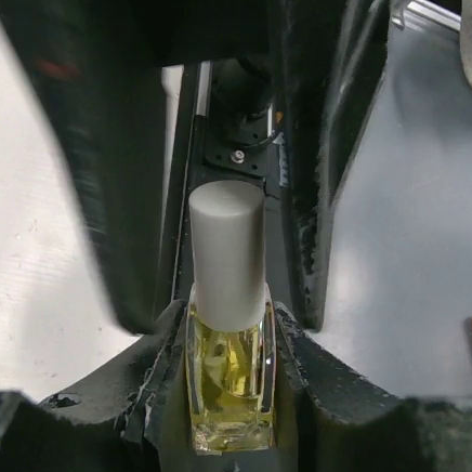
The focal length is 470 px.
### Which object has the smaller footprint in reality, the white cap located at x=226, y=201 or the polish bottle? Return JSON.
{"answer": "white cap"}

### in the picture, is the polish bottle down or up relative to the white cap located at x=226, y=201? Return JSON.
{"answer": "down"}

